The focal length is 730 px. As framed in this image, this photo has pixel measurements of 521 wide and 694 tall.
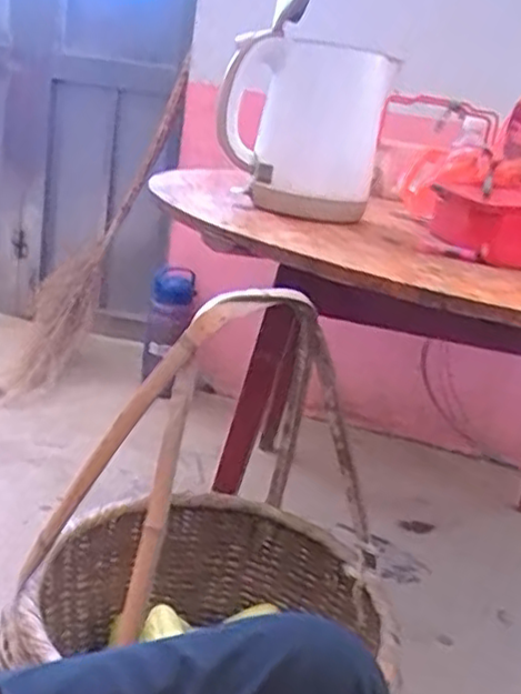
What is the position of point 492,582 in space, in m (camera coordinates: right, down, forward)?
(0.436, 0.443, 1.402)

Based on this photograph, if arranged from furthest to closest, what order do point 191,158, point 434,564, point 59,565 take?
point 191,158 → point 434,564 → point 59,565

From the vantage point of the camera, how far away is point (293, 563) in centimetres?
92.4

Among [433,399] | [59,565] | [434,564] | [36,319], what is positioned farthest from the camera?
[36,319]

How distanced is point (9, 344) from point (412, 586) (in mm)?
1284

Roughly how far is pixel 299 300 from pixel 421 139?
37.03 inches

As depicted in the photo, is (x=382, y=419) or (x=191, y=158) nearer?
(x=191, y=158)

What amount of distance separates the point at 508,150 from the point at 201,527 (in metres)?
0.71

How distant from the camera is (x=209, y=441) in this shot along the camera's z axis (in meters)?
1.65

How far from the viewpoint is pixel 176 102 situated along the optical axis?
1.68 meters

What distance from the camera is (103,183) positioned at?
1.93 meters

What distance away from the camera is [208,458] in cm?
163.9

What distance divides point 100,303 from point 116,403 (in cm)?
42.0

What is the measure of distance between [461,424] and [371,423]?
0.23 metres

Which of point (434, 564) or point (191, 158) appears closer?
point (434, 564)

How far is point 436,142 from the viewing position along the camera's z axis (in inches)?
55.45

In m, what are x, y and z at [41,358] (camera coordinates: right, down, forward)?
(-0.557, 0.028, 1.843)

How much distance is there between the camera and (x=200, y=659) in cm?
40.7

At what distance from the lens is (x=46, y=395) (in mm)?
1771

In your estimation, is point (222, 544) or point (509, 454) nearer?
point (222, 544)

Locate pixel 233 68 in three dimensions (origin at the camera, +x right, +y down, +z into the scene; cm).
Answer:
(-3.4, -35.4, 92.4)

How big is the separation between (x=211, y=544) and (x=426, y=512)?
0.78 meters

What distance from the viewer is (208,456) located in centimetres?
163.8
